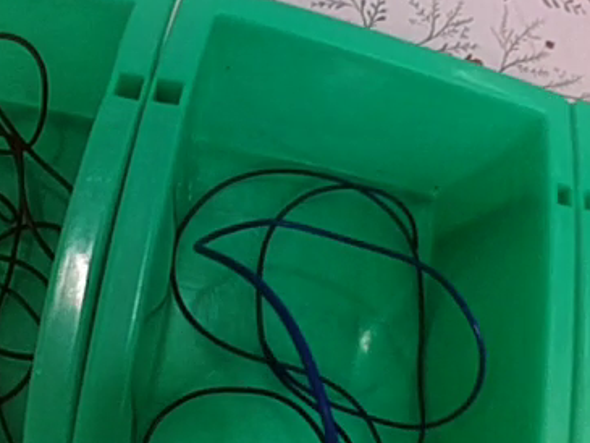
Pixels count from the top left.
camera depth of pixel [425, 188] = 207 mm
pixel [207, 13] distance from viewpoint = 132 mm
depth of pixel [92, 46] = 148 mm
depth of pixel [380, 105] = 162 mm
camera proximity pixel [563, 12] vs pixel [185, 280] = Pixel [185, 280]
